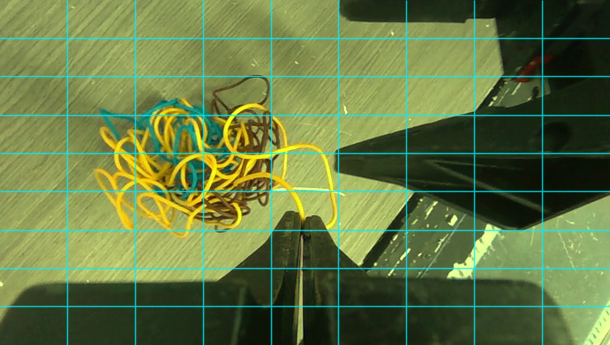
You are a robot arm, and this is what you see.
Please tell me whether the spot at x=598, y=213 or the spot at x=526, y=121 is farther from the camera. spot at x=598, y=213
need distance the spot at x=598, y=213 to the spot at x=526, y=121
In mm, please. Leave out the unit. 570
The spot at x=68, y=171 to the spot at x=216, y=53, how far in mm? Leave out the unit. 120
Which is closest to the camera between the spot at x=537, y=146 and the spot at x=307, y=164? spot at x=537, y=146
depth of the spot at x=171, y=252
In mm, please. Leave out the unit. 271
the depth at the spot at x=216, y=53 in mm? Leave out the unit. 260
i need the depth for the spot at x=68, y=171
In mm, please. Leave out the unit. 232
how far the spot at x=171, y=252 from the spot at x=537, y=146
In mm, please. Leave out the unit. 239
